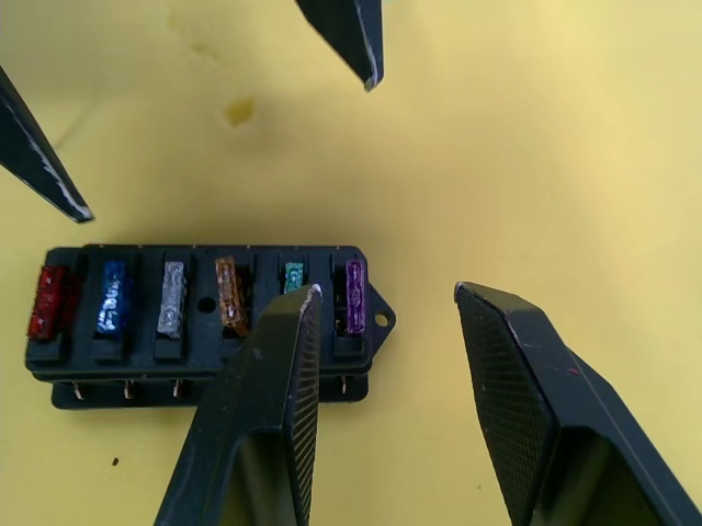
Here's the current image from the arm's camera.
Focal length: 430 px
Which is farther out, the small fuses at x=171, y=299 or point x=477, y=339?
small fuses at x=171, y=299
Which is farther out, point x=115, y=304 or point x=239, y=389?
point x=115, y=304
Which is farther out, point x=195, y=79 or point x=46, y=323?
point x=195, y=79
